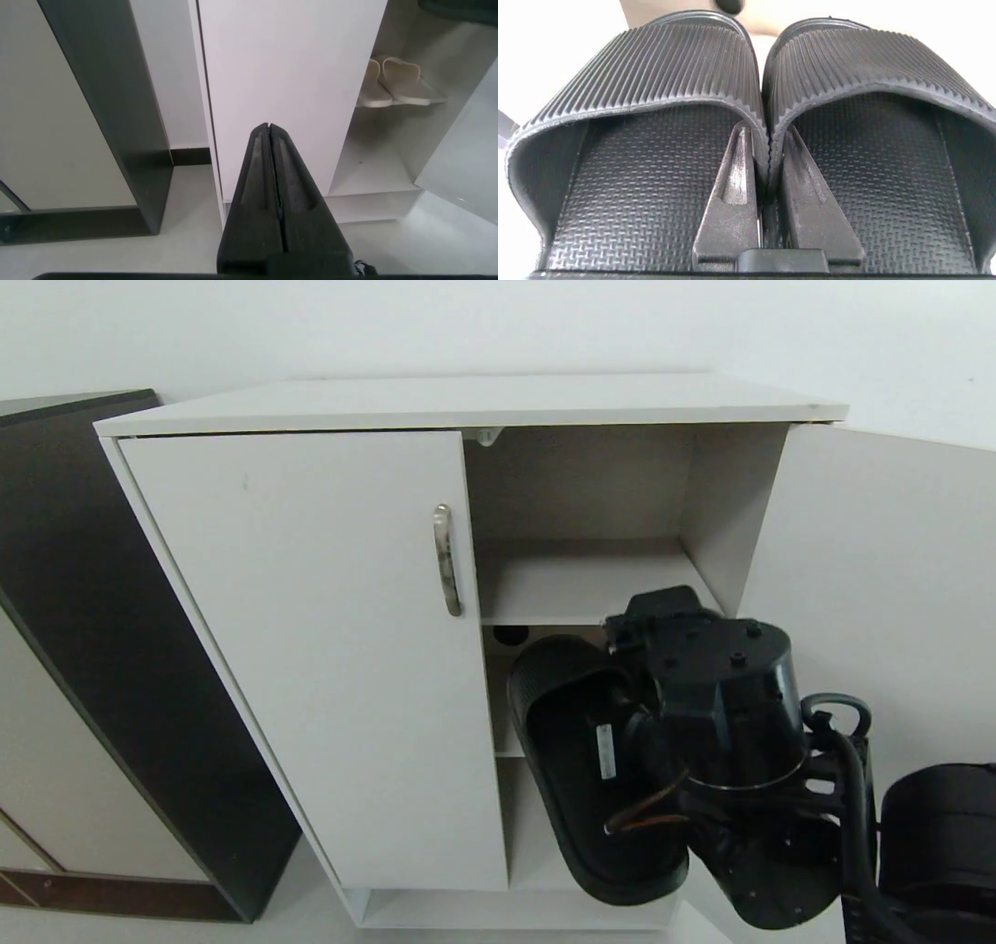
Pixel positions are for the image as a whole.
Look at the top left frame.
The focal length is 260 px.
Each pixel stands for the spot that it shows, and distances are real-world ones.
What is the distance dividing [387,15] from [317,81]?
0.370 meters

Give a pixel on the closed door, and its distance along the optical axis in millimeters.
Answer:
[289, 69], 363 millimeters

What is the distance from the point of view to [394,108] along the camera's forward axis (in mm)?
667

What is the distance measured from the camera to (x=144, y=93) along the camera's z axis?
59.5 cm

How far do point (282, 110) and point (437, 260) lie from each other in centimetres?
55.3

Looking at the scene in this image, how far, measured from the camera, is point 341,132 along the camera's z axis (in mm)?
443

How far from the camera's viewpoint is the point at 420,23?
56.8 cm

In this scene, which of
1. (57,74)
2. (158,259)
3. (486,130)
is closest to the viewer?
(57,74)

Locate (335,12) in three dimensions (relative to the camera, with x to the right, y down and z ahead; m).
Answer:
(0.109, -0.168, 0.316)

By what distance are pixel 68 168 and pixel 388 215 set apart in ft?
2.387

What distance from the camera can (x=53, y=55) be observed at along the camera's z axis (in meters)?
0.333

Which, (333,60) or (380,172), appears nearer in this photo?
(333,60)

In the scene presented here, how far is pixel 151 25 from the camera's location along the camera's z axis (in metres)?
0.561

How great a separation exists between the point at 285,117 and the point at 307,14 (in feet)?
0.512

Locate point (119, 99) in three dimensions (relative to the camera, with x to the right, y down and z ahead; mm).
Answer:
(-240, -85, 470)

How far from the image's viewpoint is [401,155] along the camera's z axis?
2.088 ft

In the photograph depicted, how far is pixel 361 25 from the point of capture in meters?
0.328

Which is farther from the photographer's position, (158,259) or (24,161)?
(158,259)
